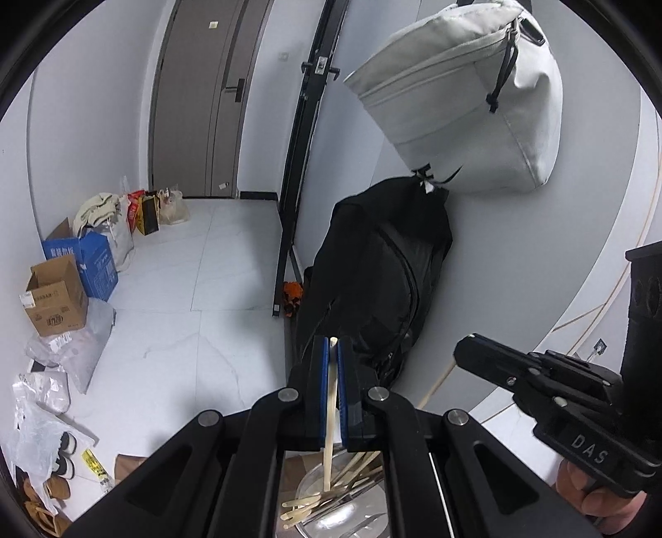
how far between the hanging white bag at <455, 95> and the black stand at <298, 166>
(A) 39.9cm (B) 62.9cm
B

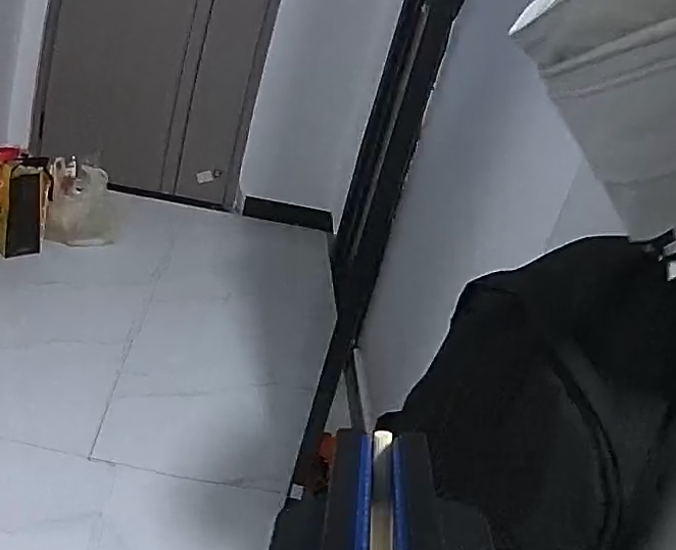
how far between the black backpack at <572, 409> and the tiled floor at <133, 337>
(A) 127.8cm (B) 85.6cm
A

